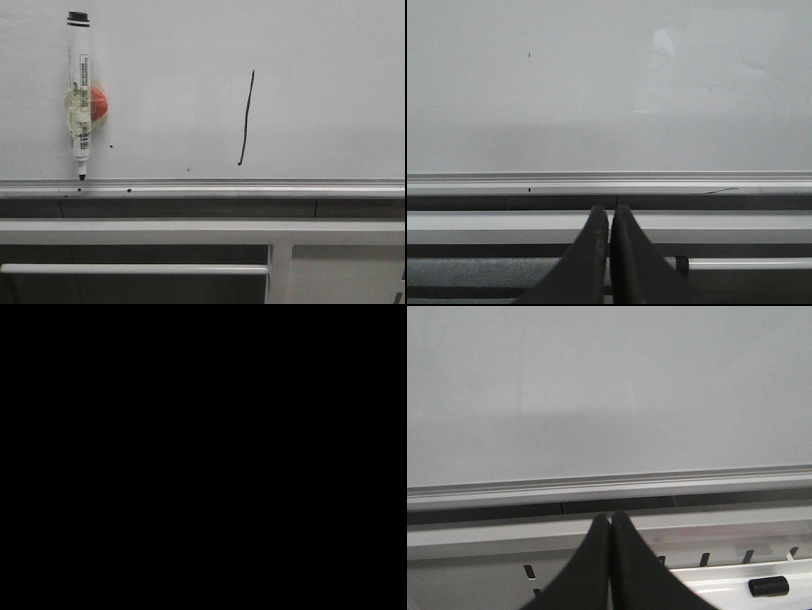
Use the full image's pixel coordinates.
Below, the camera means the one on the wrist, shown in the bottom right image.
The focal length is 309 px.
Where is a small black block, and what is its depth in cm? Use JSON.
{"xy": [769, 585], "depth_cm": 27.0}
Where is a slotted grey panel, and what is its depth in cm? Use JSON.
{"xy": [483, 571], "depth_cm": 29.3}
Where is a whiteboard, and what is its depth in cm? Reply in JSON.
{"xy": [609, 388], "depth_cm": 24.0}
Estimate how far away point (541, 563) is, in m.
0.29
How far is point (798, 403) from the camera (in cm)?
25.7
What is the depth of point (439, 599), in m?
0.32
